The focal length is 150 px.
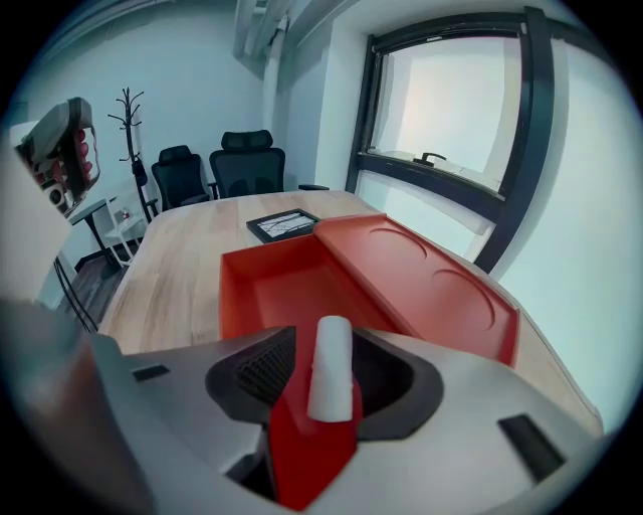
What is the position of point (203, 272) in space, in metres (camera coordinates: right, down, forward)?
(-0.190, 0.028, 0.202)

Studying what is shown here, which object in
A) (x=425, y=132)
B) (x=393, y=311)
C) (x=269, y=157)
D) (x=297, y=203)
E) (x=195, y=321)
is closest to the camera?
(x=393, y=311)

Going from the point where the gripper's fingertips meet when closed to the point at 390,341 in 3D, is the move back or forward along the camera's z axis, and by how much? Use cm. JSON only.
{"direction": "back", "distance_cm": 3.6}

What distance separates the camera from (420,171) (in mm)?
617

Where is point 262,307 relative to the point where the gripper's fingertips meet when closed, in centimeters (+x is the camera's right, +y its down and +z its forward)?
(-6.5, 1.0, 6.1)

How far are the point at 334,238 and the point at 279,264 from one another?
80 mm

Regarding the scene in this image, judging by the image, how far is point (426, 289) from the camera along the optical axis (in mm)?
135

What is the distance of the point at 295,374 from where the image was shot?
0.121 m

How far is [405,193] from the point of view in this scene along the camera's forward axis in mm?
760

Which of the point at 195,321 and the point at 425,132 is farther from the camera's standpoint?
the point at 425,132

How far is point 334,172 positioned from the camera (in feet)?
3.131

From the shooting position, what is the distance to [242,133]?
0.839 meters

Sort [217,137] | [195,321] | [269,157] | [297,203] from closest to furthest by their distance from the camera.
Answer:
[195,321]
[297,203]
[269,157]
[217,137]

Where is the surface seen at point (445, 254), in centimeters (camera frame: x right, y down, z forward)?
(16.6, 0.1, 17.5)

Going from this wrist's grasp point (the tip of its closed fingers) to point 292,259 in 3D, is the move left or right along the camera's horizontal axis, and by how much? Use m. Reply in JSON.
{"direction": "left", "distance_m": 0.035}

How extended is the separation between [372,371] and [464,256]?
785mm

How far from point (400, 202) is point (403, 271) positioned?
2.651 feet

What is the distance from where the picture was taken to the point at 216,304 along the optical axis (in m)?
0.164

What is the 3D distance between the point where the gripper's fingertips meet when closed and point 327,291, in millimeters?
93

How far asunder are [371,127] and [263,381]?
118.3 centimetres

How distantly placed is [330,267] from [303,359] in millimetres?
129

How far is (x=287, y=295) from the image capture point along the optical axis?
187 millimetres

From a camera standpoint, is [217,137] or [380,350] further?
[217,137]

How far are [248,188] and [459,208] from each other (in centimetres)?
121.2

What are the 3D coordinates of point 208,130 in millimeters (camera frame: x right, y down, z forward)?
(-1183, -1271, 1071)

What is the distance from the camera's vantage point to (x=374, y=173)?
35.45 inches

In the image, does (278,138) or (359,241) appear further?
(278,138)
